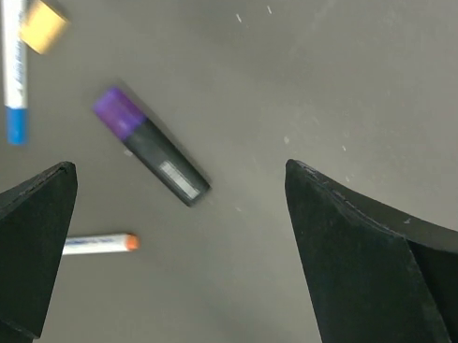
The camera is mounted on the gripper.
Q: From the viewpoint of someone looking back toward the camera, is the yellow block located at [43, 25] on their right or left?
A: Right.
Q: In an unaltered print of this photo, which half, left or right, should you tell a friend to check for the yellow block located at [43, 25]?
A: Left.
